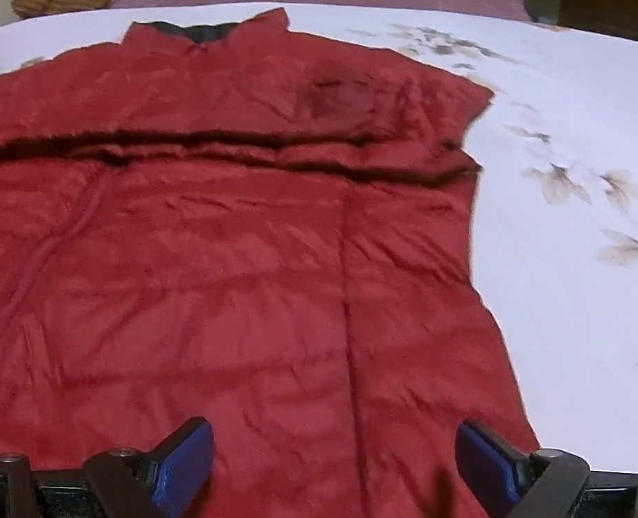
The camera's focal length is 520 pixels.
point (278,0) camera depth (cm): 160.0
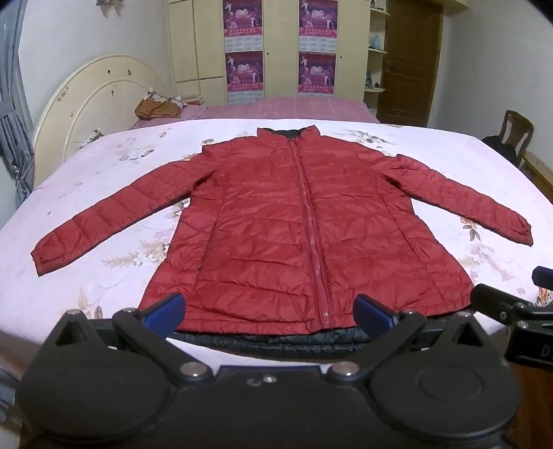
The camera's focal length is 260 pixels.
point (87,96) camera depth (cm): 102.2
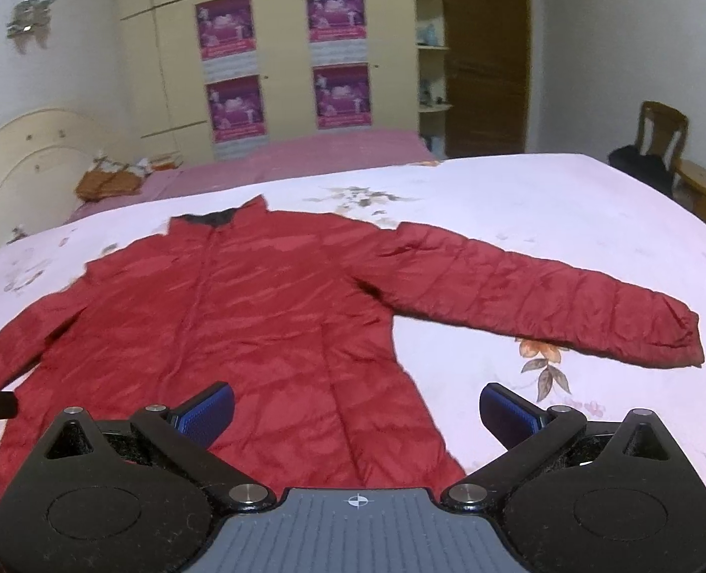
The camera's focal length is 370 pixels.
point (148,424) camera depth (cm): 7.7
